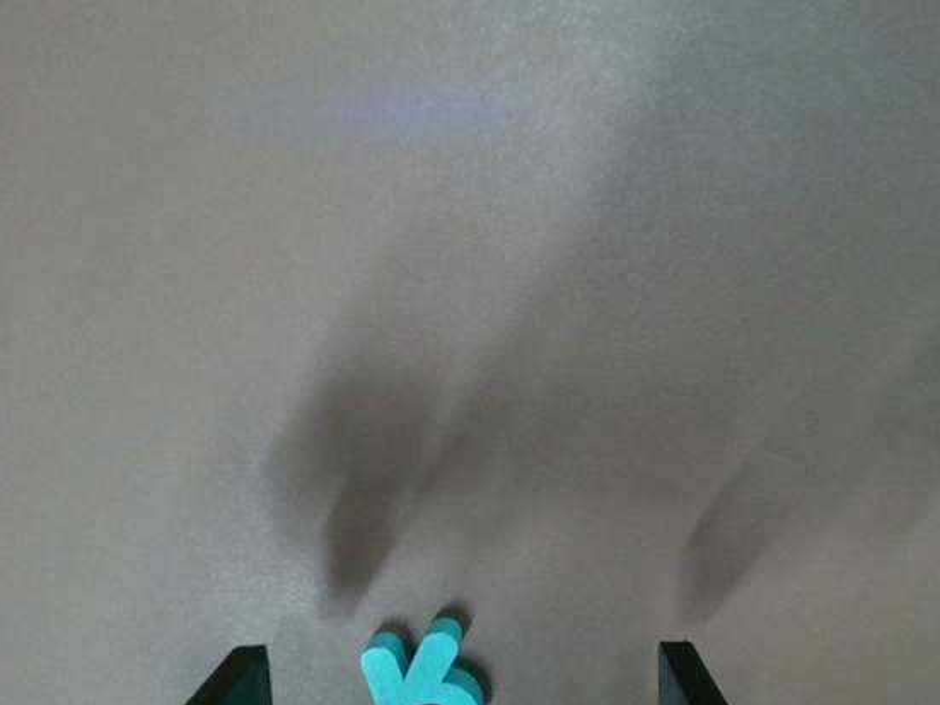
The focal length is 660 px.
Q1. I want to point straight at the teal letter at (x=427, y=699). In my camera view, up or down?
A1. Needs to go down.

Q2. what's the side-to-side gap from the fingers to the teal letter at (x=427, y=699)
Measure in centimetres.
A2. 1.0 centimetres to the left, roughly.

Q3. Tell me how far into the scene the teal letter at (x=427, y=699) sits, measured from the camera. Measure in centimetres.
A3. The teal letter at (x=427, y=699) sits about 16.6 centimetres away.

